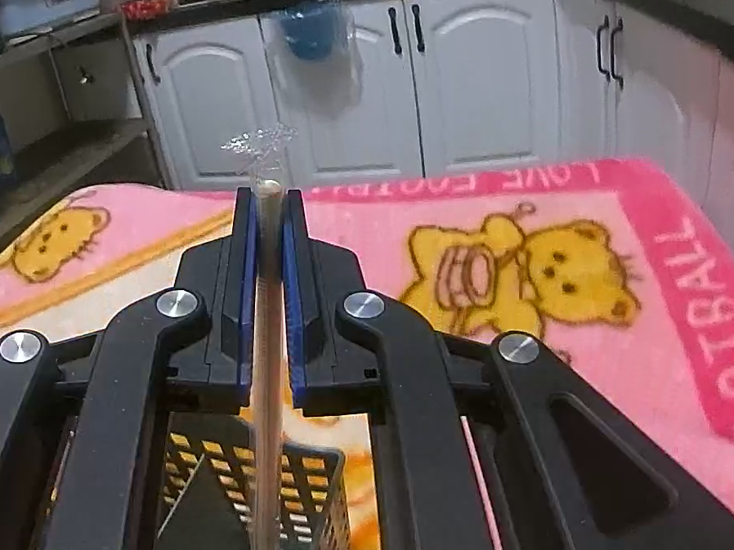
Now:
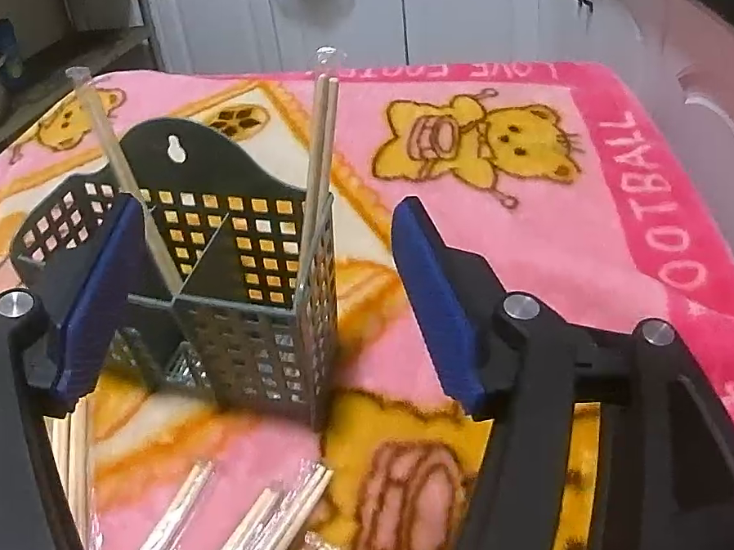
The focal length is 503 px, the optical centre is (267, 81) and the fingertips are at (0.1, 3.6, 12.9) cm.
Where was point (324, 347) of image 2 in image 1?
out of view
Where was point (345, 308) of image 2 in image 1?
[357, 519]
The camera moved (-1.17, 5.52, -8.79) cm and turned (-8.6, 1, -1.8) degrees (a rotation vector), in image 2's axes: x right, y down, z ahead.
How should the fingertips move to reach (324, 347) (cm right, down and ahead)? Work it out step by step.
Match in image 1: out of view, so can't triangulate
Estimated depth ≈ 25.0 cm
Right of the camera ≈ 3.1 cm
Down from the camera ≈ 14.8 cm
From the fingertips = (right, down, depth) - fingertips = (3.1, 14.8, 25.0) - (0.1, 3.6, 12.9) = (3.0, 11.2, 12.1) cm
If I closed now, would that point be between the fingertips? no
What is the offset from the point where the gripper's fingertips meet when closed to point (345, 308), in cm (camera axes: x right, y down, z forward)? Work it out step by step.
Match in image 1: (357, 519)
Lens distortion: too large to triangulate
Estimated depth ≈ 32.0 cm
Right of the camera ≈ 5.4 cm
Down from the camera ≈ 15.7 cm
From the fingertips = (right, down, depth) - fingertips = (5.4, 15.7, 32.0) - (0.1, 3.6, 12.9) = (5.3, 12.1, 19.1) cm
If I closed now, would that point be between the fingertips? no
